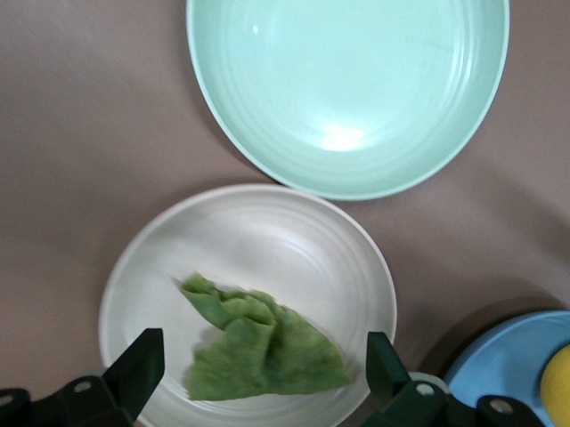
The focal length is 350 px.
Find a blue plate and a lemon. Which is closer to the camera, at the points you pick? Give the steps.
Blue plate: pixel (349, 98), depth ~ 23.2 cm
Lemon: pixel (555, 382), depth ~ 28.4 cm
Compare the depths: 23.2 < 28.4
Closer to the camera: blue plate
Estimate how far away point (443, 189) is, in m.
0.258
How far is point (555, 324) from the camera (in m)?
0.287
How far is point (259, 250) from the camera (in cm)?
24.2
